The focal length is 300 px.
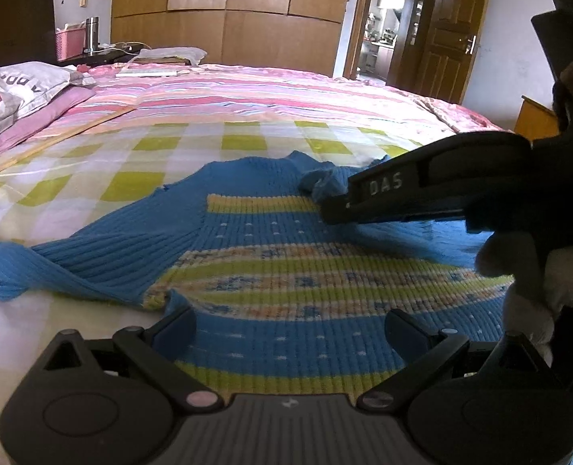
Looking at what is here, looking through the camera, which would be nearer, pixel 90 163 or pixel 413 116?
pixel 90 163

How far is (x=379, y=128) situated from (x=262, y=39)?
1.748m

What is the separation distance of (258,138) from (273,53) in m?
1.886

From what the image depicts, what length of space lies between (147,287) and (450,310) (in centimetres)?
19.9

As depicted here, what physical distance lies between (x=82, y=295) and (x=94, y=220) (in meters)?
0.085

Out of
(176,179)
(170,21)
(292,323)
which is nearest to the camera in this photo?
(292,323)

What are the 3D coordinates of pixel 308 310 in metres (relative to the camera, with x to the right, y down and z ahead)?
(0.013, 0.046, 0.173)

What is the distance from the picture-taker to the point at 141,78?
0.754m

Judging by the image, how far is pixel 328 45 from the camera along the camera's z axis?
1.892 metres

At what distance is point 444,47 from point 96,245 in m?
3.018

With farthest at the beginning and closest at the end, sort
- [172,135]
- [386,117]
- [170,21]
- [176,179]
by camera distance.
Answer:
[170,21] > [386,117] > [172,135] > [176,179]

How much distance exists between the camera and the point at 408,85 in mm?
2909

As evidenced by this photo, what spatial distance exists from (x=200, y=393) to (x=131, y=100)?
2.300 feet

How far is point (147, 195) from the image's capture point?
0.818ft

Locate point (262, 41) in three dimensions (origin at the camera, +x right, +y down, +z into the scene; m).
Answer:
(-0.169, -1.358, 1.800)

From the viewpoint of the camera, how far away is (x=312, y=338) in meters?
0.158

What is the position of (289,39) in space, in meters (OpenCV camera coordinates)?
(0.017, -1.385, 1.819)

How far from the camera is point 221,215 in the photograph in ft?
0.737

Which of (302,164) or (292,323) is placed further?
(302,164)

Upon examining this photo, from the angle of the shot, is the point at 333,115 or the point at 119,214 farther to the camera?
the point at 333,115

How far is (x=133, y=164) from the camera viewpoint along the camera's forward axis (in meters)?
0.293

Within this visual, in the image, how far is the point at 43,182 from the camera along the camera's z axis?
247mm

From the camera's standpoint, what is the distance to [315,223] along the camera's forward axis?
236 millimetres
